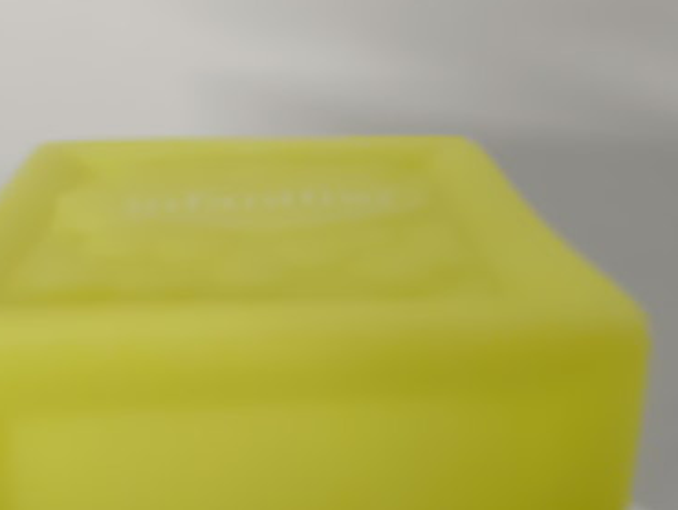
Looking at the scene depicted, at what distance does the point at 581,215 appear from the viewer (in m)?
0.202

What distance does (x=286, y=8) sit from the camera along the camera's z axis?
18.2 cm

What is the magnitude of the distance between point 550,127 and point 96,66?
9.4cm

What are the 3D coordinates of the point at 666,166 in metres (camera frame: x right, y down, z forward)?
(0.068, -0.019, 0.199)

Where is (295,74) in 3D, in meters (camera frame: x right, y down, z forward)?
(-0.009, -0.037, 0.186)

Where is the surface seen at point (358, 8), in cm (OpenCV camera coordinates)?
(0.4, -4.9, 18.3)

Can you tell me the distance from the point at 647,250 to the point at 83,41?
12.6 cm

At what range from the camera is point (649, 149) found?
0.198 metres

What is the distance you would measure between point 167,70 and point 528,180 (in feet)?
0.257

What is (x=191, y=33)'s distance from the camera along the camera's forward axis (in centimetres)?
18.2

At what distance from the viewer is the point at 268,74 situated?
7.32 inches

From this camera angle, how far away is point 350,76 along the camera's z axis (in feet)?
0.615

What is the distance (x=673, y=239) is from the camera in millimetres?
205

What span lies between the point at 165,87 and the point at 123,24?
15mm

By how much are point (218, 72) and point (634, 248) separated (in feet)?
0.316

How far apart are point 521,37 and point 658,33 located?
1.08 inches

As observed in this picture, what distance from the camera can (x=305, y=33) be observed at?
0.184 metres

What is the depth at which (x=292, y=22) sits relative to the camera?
18.3cm
